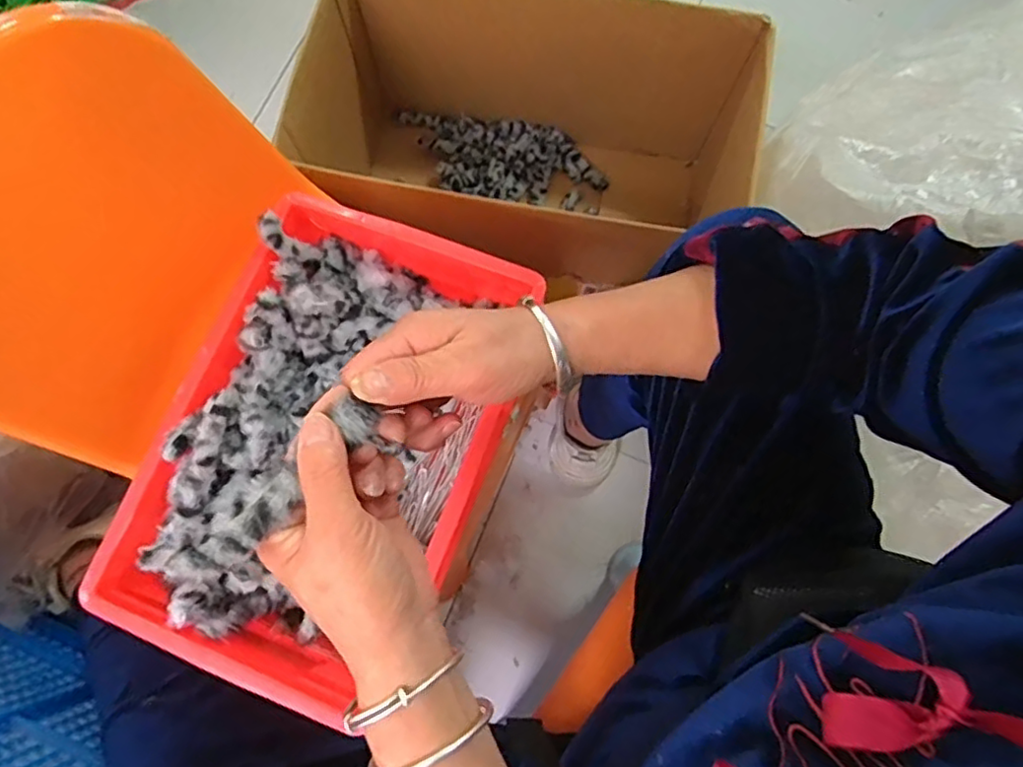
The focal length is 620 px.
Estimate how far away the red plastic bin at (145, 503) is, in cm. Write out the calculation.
Edges: (437, 236), (217, 677)
Actual size: about 41.2 cm
Apparent size = sqrt((437 - 217)^2 + (677 - 236)^2) = 493 px
Distance = focal length * actual size / apparent size = 620 * 41.2 / 493 = 51.8 cm
